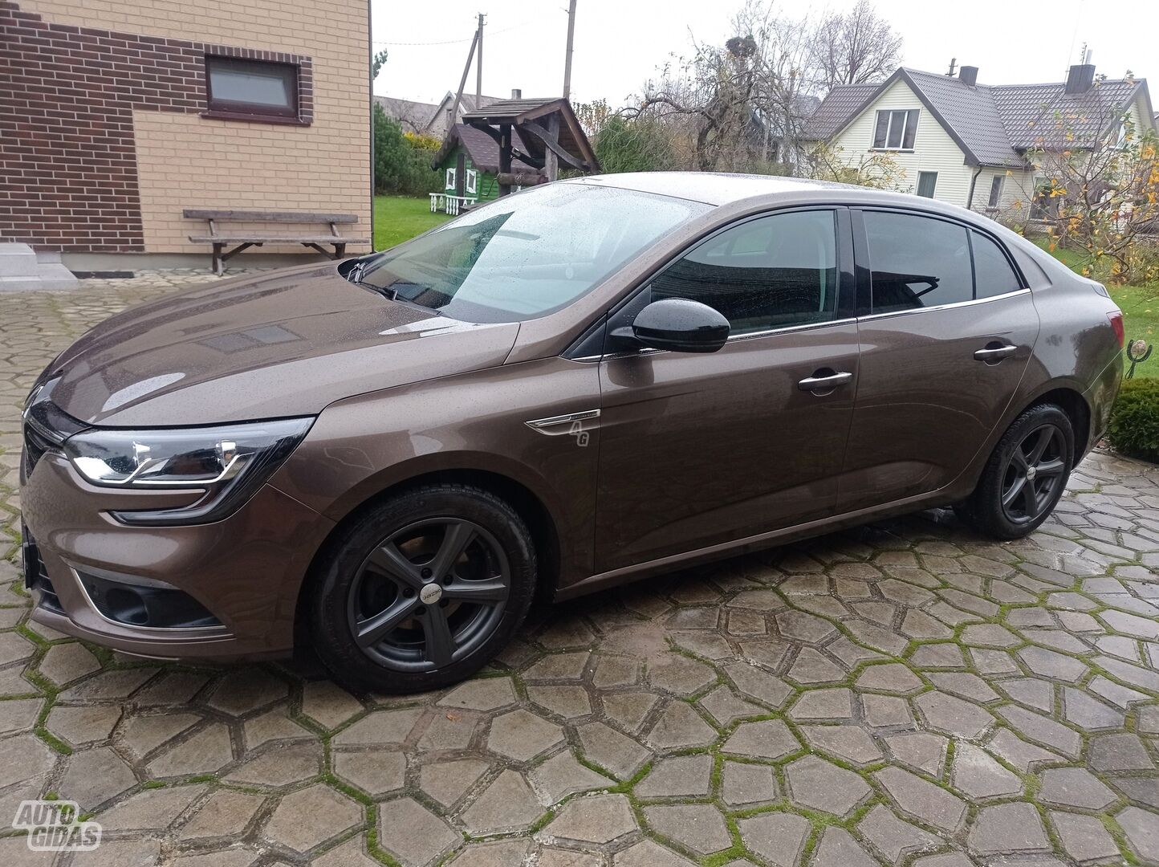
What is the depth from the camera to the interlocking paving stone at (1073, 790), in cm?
253.1
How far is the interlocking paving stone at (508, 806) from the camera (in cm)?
228.7
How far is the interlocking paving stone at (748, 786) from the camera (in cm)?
243.9
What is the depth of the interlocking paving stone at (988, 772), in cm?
255.5
